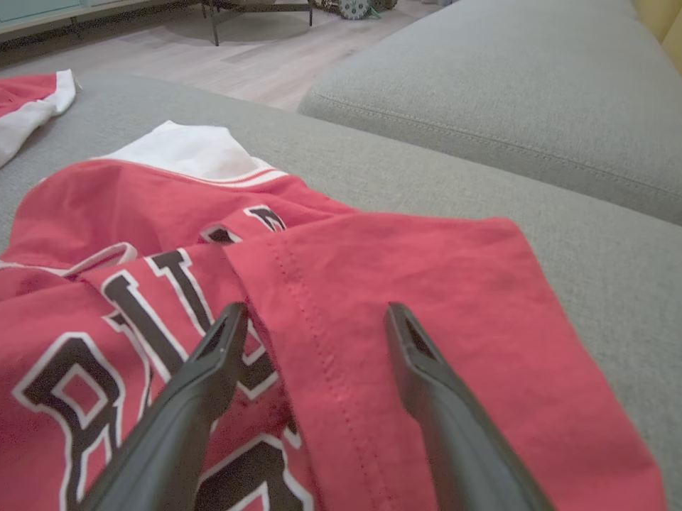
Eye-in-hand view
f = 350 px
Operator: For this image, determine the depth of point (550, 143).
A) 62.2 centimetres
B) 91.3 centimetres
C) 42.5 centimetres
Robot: C)
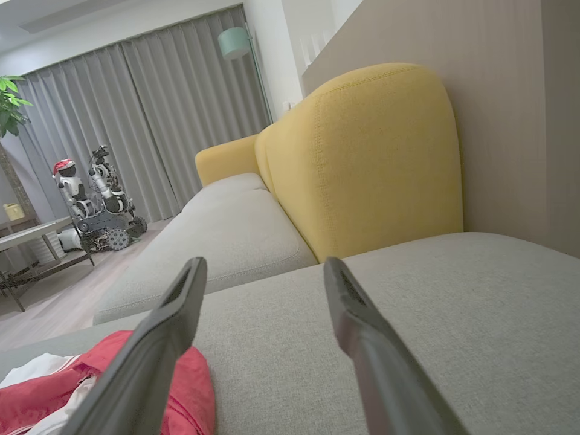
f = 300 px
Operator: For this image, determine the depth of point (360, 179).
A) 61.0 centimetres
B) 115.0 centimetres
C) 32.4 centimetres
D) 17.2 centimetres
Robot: A)
